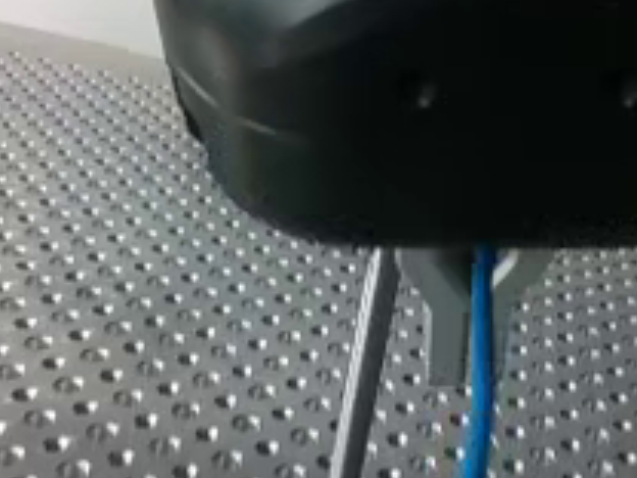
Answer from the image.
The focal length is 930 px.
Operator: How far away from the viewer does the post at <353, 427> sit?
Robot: approx. 0.220 meters
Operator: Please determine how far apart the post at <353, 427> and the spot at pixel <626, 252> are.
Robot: approx. 0.305 meters
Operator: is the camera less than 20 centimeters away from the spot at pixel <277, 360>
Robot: nope
